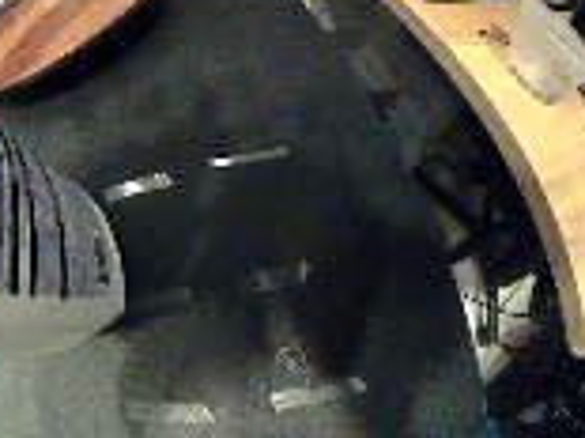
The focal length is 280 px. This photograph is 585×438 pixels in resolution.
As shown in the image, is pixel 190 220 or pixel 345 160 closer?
pixel 190 220

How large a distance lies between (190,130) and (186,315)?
0.402 ft

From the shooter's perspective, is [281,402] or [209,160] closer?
[281,402]

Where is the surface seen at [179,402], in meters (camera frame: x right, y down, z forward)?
(-0.054, 0.097, 0.124)

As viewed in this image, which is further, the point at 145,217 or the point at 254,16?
the point at 254,16

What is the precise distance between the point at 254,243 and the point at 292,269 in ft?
0.08

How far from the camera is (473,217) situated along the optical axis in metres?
0.99

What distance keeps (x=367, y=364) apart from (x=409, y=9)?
1.227 feet

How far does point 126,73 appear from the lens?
198mm

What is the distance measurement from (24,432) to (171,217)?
177 mm

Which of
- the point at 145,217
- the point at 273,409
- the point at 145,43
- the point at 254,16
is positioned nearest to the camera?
the point at 273,409

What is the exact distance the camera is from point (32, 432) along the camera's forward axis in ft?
0.32

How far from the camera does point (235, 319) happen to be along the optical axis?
0.470 ft

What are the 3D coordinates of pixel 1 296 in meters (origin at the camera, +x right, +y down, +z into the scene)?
(-0.082, 0.024, 0.052)

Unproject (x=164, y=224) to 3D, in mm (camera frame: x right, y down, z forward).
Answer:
(-75, 3, 156)

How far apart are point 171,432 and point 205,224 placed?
0.12 meters

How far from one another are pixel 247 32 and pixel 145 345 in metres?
0.26

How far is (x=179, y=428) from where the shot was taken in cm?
11.9

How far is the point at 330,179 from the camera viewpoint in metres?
0.18

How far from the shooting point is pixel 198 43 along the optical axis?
216 millimetres

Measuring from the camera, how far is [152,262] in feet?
0.48

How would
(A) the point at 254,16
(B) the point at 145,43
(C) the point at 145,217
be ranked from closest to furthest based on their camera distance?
(C) the point at 145,217 → (B) the point at 145,43 → (A) the point at 254,16

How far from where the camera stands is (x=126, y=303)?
13.8 cm
